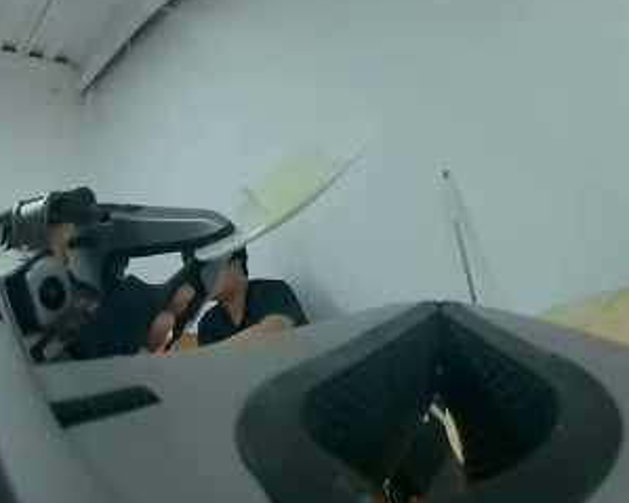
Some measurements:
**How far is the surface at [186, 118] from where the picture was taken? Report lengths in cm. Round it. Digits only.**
188

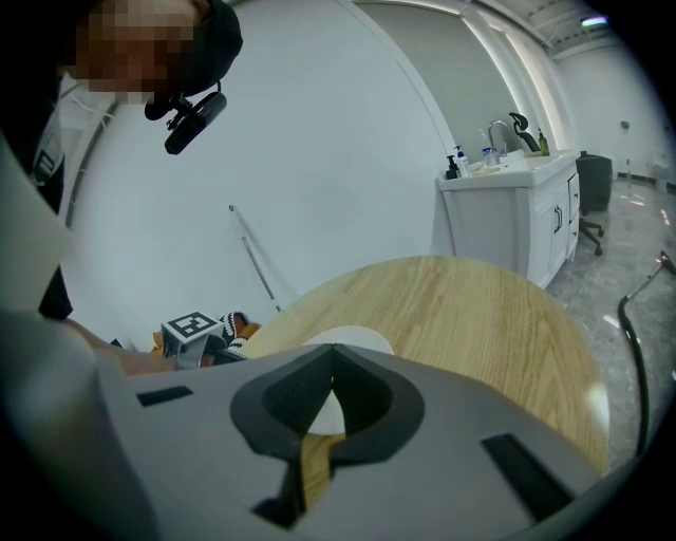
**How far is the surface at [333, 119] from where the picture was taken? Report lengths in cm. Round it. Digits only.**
58

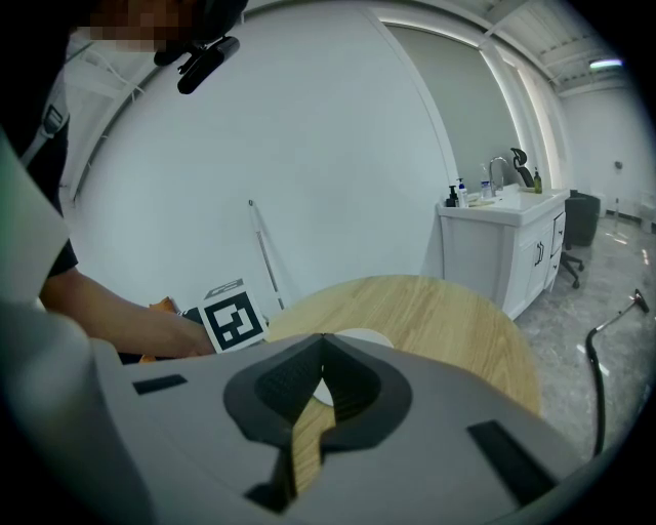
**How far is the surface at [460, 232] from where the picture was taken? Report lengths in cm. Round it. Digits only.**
76

